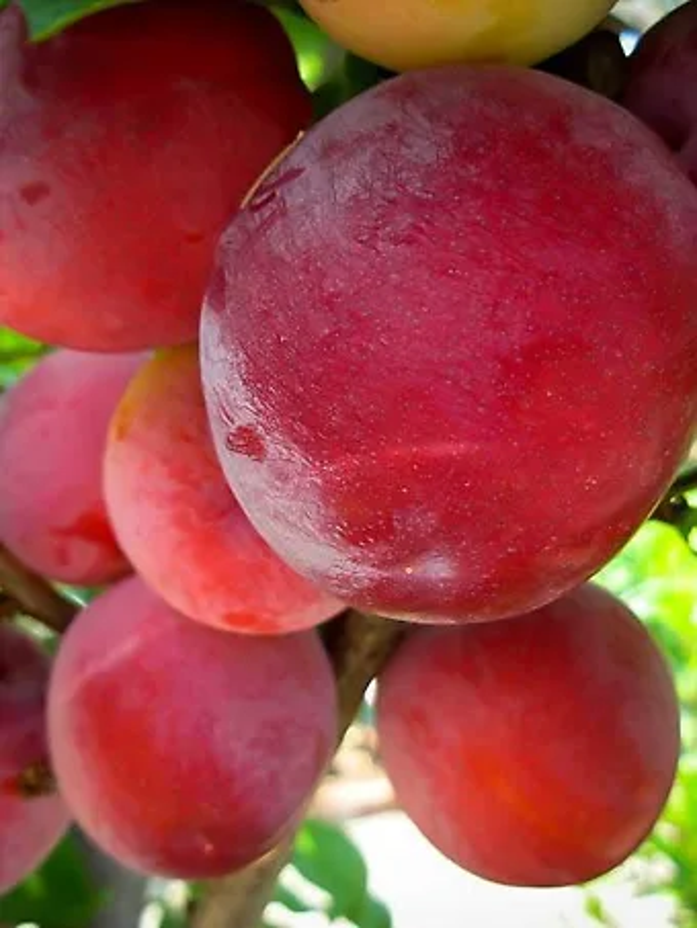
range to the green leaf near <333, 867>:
42.5 cm
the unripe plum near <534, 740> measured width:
4.4 cm
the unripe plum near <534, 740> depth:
29.7 cm
